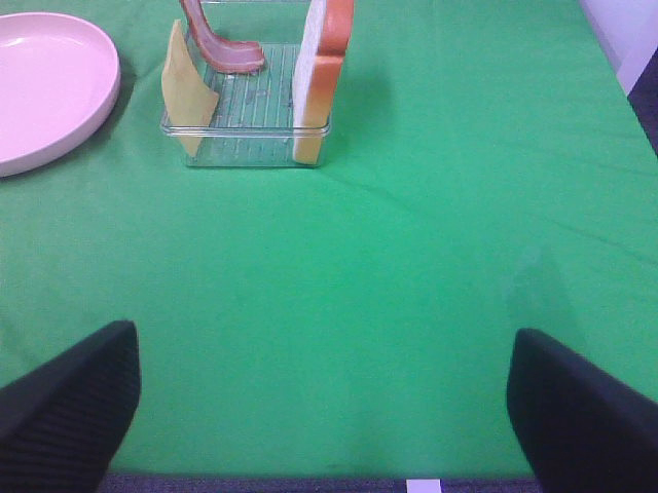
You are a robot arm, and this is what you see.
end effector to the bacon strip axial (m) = 0.433
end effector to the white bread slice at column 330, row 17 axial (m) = 0.267
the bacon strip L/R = left
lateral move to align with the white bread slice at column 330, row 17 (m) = right 0.006
